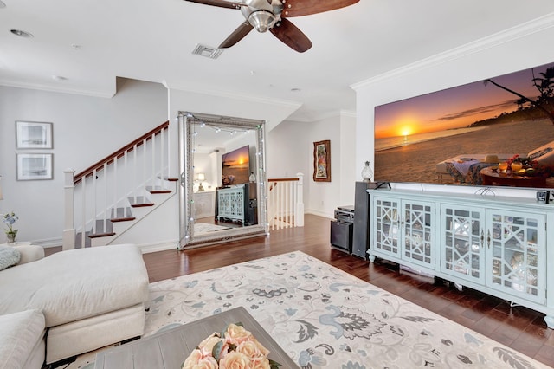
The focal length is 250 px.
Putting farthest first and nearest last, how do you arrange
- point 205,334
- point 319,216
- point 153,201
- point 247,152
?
point 319,216 → point 247,152 → point 153,201 → point 205,334

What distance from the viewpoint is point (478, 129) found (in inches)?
109

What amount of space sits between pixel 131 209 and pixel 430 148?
4.53m

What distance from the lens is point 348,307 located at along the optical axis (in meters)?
2.37

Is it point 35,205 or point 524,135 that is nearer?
point 524,135

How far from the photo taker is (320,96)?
5.01 m

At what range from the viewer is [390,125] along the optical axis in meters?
3.61

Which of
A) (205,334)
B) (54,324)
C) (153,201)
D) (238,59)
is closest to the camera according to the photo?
(205,334)

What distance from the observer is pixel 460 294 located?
8.56 feet

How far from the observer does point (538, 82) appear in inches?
94.0

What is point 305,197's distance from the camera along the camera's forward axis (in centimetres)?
743

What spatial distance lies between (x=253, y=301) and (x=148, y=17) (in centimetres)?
290

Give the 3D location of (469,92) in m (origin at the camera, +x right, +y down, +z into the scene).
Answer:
(2.16, -1.04, 2.83)

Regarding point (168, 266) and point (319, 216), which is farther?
point (319, 216)

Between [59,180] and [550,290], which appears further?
[59,180]

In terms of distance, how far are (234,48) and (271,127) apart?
2.35 m

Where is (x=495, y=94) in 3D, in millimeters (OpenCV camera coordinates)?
(2291, -939, 2643)

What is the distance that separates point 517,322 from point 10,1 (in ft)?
16.7

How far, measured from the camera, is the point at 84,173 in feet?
12.4

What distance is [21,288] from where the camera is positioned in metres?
1.69

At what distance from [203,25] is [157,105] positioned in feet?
10.00

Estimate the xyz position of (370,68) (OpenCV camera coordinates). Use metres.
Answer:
(1.31, -1.63, 3.55)

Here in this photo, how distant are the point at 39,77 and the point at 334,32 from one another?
438 centimetres
